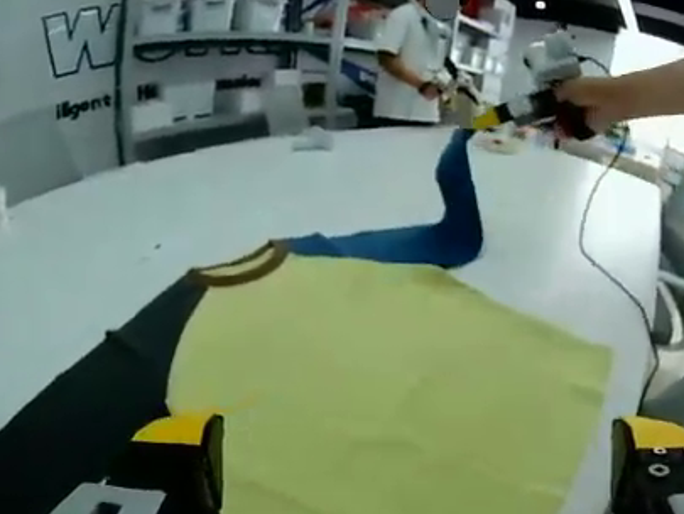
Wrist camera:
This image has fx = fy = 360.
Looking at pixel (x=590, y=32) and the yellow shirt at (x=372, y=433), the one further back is pixel (x=590, y=32).
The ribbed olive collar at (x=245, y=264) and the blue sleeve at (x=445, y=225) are 12 inches apart.
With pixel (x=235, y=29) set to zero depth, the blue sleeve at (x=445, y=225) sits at -54 inches.
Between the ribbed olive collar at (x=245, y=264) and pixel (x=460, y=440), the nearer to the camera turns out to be pixel (x=460, y=440).
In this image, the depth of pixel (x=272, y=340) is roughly 13 inches.
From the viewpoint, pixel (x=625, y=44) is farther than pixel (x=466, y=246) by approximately 113 inches.
